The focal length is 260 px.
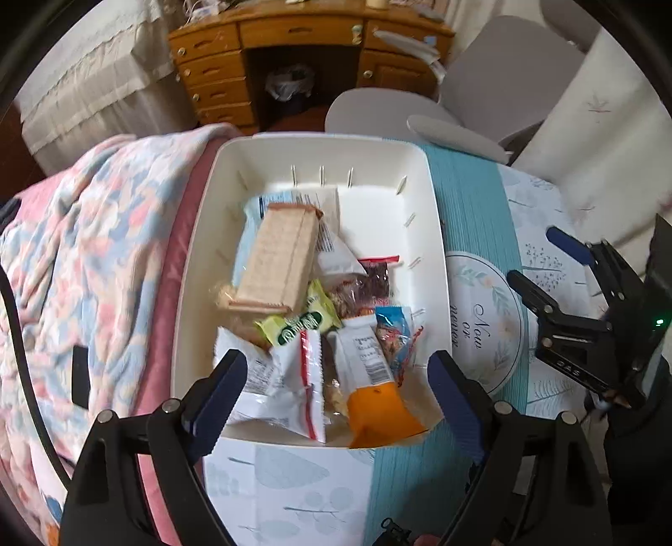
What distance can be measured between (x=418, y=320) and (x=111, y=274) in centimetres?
59.8

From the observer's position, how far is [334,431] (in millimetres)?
202

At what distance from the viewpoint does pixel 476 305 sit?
30.6cm

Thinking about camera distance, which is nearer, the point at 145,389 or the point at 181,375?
the point at 181,375

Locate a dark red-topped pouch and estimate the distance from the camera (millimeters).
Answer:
(376, 279), 285 millimeters

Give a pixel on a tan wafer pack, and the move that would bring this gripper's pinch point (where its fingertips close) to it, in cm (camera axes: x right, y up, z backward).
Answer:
(279,261), offset (-4.9, 5.6, -9.5)

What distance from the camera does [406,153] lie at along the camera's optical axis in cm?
27.5

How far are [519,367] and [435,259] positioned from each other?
22.0 centimetres

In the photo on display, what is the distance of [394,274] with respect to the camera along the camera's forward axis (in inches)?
12.15

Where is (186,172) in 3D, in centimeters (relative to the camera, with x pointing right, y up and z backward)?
(-32.2, 24.4, -45.5)

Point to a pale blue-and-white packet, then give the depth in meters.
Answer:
(252,210), 0.288 meters

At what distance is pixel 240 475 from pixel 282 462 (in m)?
0.058

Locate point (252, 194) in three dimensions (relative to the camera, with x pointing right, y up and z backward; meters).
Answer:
(-0.116, 0.127, -0.333)

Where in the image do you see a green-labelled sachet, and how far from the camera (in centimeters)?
[303,324], 22.5 centimeters

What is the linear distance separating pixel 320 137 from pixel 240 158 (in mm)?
105

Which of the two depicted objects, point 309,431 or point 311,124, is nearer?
point 309,431

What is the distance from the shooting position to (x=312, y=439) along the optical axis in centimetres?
18.7

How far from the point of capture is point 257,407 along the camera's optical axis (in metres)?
0.168

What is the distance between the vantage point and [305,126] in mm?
1223

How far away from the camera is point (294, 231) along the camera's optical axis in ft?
0.796

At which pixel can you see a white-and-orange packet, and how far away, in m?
[374,395], 0.170 m

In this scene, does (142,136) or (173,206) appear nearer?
(173,206)

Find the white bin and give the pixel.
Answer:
[429, 219]
